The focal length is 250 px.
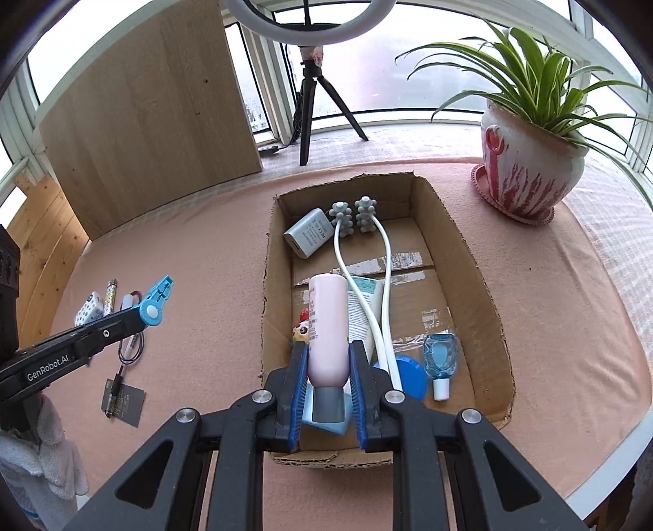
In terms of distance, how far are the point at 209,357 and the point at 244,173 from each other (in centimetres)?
34.9

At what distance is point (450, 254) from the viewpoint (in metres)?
0.218

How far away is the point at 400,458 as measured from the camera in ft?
0.172

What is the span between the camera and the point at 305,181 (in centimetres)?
37.8

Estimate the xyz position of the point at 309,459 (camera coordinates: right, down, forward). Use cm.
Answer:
(-1.2, 11.1, 13.2)

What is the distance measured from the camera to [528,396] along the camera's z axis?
6.48 inches

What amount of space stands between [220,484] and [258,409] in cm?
3.1

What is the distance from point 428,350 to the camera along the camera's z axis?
0.191 meters

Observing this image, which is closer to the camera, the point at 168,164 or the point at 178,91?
the point at 178,91

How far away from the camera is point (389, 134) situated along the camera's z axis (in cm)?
45.1

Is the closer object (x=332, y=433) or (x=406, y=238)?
(x=332, y=433)

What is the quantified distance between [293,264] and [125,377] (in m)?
0.277

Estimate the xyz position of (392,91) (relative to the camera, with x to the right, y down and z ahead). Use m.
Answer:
(0.148, -0.442, 0.442)

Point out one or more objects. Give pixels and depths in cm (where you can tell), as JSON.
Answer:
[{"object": "toy", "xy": [302, 329]}, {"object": "clip", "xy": [157, 298], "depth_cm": 16.4}, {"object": "lotion tube", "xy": [357, 321], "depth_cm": 20.4}, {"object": "pink bottle", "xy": [327, 327], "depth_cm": 11.4}, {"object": "potted plant", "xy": [531, 163]}, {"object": "small blue bottle", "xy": [441, 358], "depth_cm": 18.6}]

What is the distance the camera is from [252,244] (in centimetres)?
32.3

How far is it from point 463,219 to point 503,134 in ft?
0.421

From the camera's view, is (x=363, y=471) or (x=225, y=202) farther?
(x=225, y=202)

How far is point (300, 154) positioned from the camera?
40.8 cm
